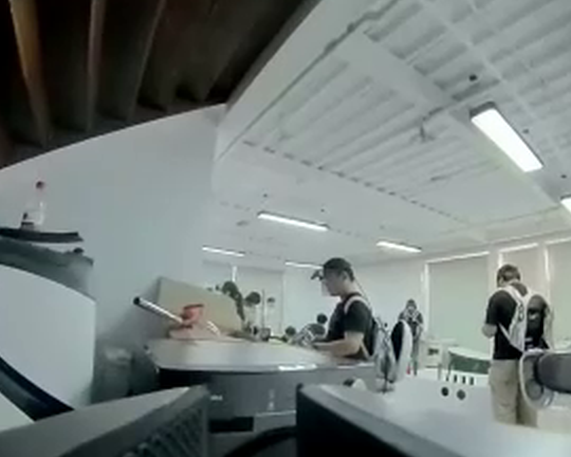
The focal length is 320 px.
Which has more distance from the camera: the spot at pixel (366, 212) or the spot at pixel (34, 130)?

spot at pixel (366, 212)

Which has more distance from the camera: the spot at pixel (462, 7) or the spot at pixel (432, 144)?

spot at pixel (432, 144)

Which has more distance from the camera: the spot at pixel (398, 269) or the spot at pixel (17, 113)?

spot at pixel (398, 269)

Guess how far the spot at pixel (191, 7) is from the lens. Give it in meters.

1.28

